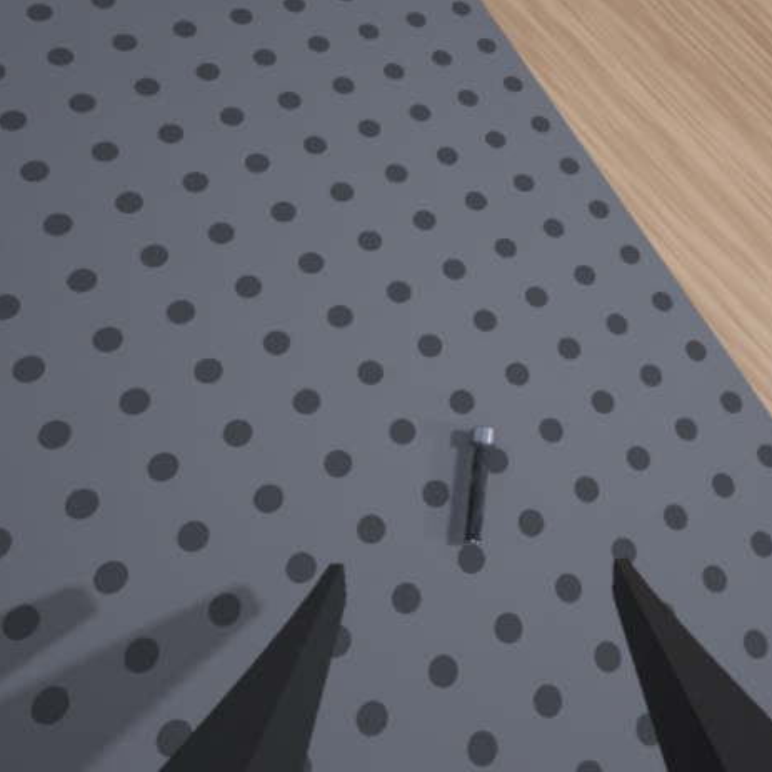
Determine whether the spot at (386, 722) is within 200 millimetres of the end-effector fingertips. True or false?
true
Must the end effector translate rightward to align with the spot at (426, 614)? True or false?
false
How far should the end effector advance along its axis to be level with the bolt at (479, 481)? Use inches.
The approach depth from the fingertips to the bolt at (479, 481) is about 3.0 inches.
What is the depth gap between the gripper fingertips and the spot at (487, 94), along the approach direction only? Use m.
Measured along the approach axis, the fingertips are short of the spot at (487, 94) by 0.185 metres.
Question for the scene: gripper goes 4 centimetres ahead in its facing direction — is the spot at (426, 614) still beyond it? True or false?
true
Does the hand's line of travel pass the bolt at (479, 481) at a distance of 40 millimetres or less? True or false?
true
